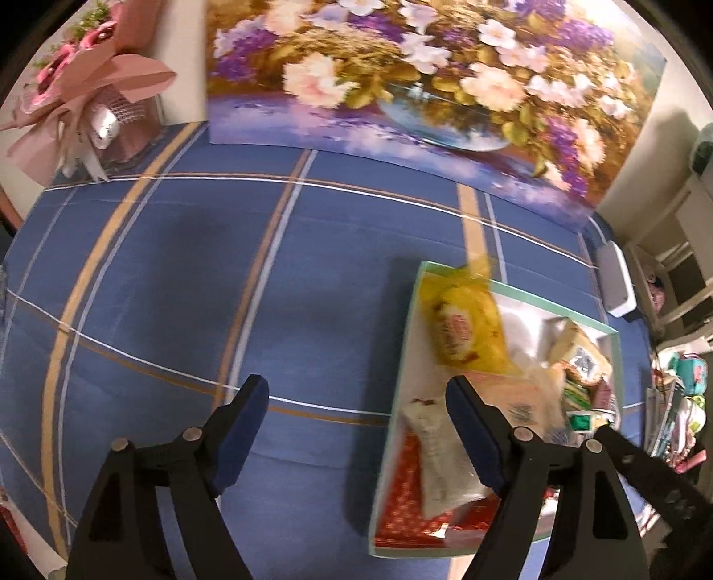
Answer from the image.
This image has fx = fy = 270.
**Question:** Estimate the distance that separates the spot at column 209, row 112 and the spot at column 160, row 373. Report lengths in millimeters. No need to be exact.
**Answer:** 331 mm

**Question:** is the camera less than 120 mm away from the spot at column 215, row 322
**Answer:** No

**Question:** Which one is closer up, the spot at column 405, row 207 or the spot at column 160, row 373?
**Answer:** The spot at column 160, row 373

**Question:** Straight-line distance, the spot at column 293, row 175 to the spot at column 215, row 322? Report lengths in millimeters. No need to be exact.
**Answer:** 190 mm

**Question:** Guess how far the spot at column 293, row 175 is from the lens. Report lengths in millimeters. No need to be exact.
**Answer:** 288 mm

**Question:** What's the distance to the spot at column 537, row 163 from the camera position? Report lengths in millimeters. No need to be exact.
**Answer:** 268 mm

